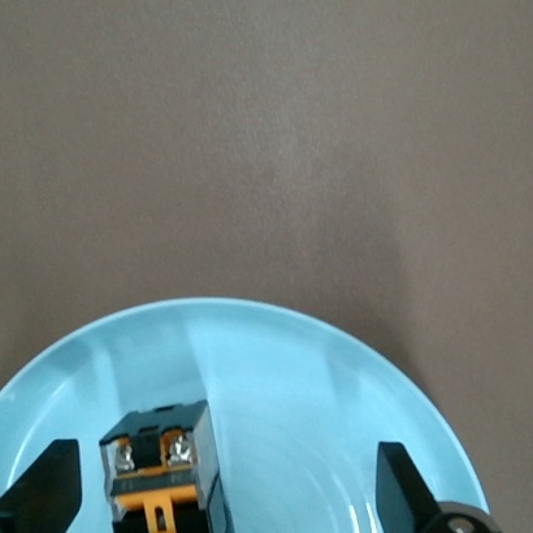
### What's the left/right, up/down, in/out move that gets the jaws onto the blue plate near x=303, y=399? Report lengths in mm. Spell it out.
twenty-six millimetres right, eighteen millimetres up, sixteen millimetres forward

